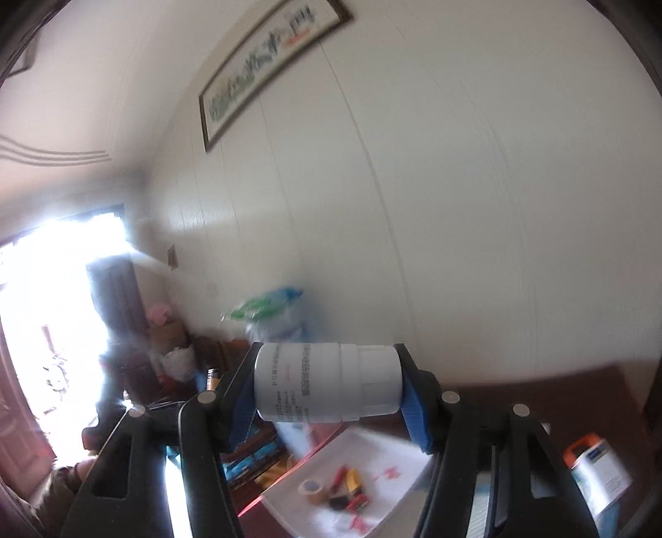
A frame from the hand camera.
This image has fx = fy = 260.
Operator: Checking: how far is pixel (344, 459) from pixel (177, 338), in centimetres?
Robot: 211.7 centimetres
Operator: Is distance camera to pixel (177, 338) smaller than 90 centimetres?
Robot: no
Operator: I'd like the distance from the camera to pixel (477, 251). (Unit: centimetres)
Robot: 59.1 centimetres
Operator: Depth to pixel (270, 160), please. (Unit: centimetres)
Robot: 95.7 centimetres
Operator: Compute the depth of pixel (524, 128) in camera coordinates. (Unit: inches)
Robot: 16.3 inches
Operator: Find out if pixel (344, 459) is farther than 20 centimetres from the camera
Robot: yes
